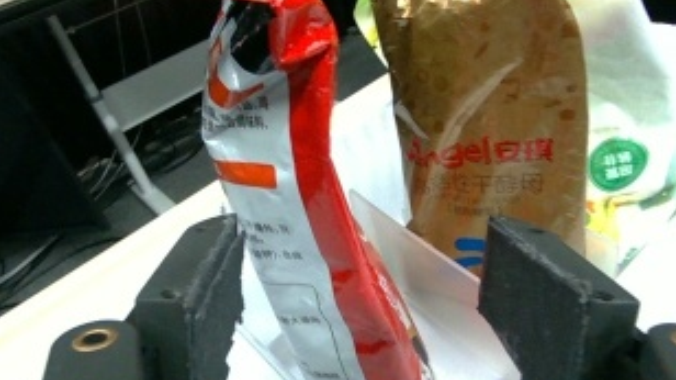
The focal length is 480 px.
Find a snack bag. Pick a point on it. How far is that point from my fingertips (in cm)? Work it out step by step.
Where the fingertips would meet: pixel (360, 251), depth ≈ 11.4 cm
Snack bag: pixel (477, 27), depth ≈ 16.8 cm
Forward = object depth − fingertip depth = 16.8 − 11.4 = 5.4 cm
Right of the fingertips ≈ 4.6 cm
Down from the fingertips ≈ -7.6 cm
Total distance = √(forward² + right² + down²) = √(5.4² + 4.6² + (-7.6)²) = 10.4 cm
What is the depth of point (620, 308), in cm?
6.8
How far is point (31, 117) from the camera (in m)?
1.16
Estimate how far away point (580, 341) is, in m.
0.07
